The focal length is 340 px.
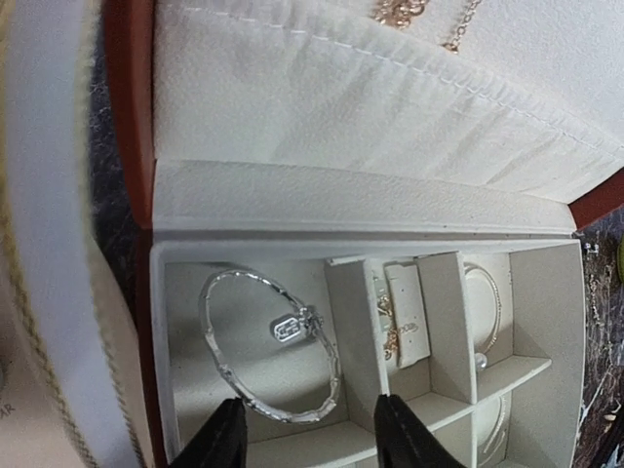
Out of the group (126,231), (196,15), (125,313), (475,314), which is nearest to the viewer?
(196,15)

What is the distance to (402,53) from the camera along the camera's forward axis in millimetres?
63

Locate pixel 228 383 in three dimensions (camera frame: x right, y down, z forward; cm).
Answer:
(-3.2, 6.4, 13.3)

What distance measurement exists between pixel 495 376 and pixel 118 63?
0.223 meters

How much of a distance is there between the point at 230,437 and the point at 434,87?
103mm

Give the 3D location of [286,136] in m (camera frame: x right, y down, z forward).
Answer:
(-0.004, -0.026, 0.084)

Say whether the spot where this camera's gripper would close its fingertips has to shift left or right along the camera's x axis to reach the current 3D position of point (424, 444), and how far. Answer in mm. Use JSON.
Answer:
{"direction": "right", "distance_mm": 25}

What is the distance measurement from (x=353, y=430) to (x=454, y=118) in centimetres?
13.2

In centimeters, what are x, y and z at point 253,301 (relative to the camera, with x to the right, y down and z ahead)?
(-2.2, 2.9, 14.6)

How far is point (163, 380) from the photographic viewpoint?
0.244ft

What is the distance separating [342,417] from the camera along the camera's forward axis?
14.3cm

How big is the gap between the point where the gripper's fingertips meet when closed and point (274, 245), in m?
0.052

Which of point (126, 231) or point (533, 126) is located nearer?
point (533, 126)

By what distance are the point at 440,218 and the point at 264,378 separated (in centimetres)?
10.1

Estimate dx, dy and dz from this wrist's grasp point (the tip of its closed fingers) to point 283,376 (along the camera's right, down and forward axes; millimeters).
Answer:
(-12, 11, 52)

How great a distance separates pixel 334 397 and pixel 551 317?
0.152m

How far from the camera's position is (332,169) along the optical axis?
0.331ft

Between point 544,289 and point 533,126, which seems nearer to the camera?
point 533,126

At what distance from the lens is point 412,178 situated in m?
0.112

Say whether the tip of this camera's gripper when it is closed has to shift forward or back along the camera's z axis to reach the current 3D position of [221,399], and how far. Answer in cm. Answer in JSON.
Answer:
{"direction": "forward", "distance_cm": 3.8}

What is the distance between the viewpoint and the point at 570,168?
0.391ft

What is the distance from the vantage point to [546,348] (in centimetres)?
17.3

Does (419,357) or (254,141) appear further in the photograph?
(419,357)

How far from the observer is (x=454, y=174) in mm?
113

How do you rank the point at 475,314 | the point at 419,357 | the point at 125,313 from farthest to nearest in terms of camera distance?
the point at 475,314 → the point at 419,357 → the point at 125,313

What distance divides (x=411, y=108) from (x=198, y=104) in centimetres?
5.3

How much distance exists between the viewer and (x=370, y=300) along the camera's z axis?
12.7 centimetres
